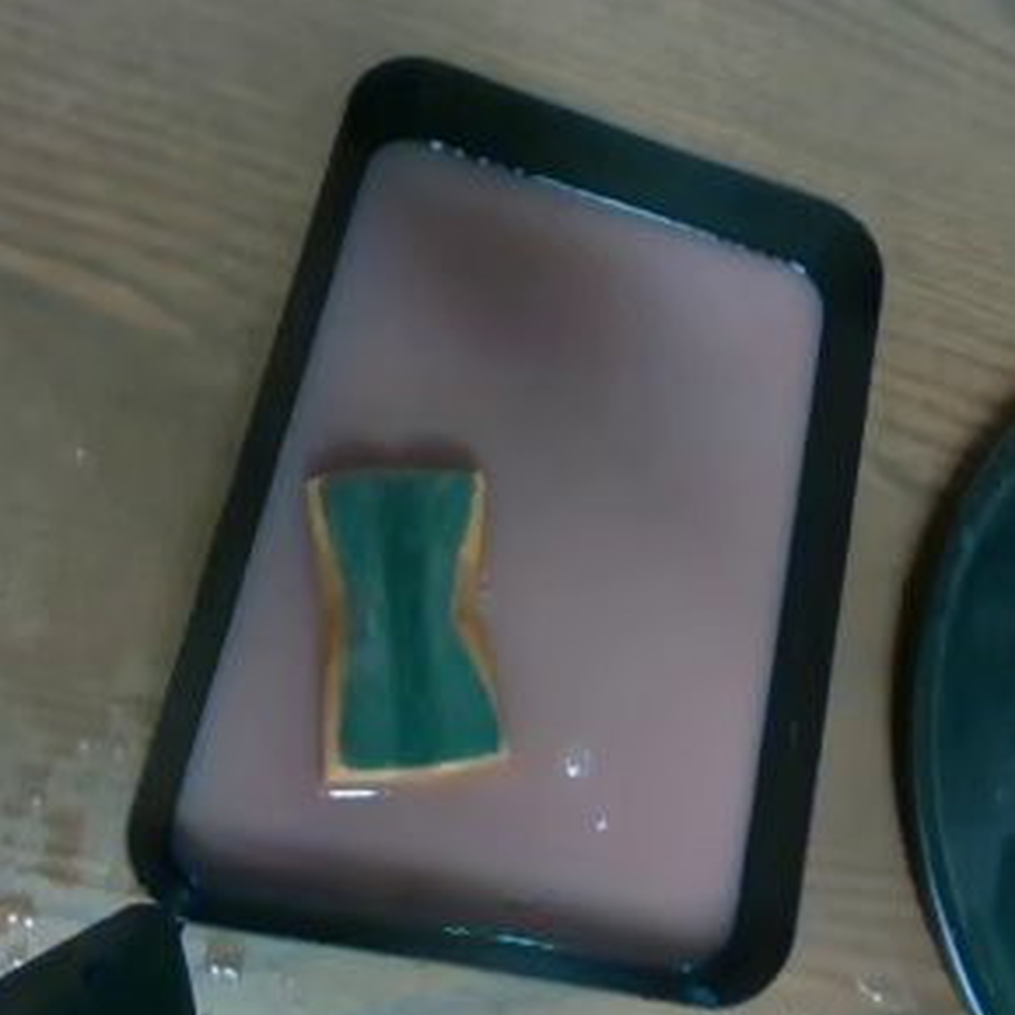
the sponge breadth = 44 millimeters.
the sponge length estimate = 90 millimeters.
